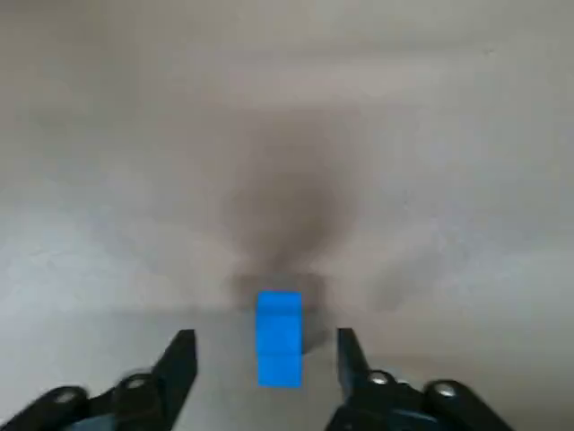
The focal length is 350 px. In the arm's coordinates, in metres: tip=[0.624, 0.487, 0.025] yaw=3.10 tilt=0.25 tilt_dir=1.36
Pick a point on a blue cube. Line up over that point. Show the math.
Blue cube: at (280, 337)
Spot straight below the gripper: (269, 338)
Gap right in the image ≈ 0.006 m
Gap up in the image ≈ 0.013 m
Image right, in the arm's axes = (cos(yaw), sin(yaw)) = (cos(3.10), sin(3.10)) = (-0.999, 0.042)
Image up, in the arm's axes = (-sin(yaw), cos(yaw)) = (-0.042, -0.999)
Move = gap right * image right + gap up * image up = 0.006 * (-0.999, 0.042) + 0.013 * (-0.042, -0.999) = (-0.007, -0.013) m
Goal = tip + move = (0.624, 0.487) + (-0.007, -0.013) = (0.617, 0.474) m
Length of the move = sqrt((-0.007)^2 + (-0.013)^2) = 0.015 m
Lined up already (within 0.02 m)? 0.015 < 0.02, so yes
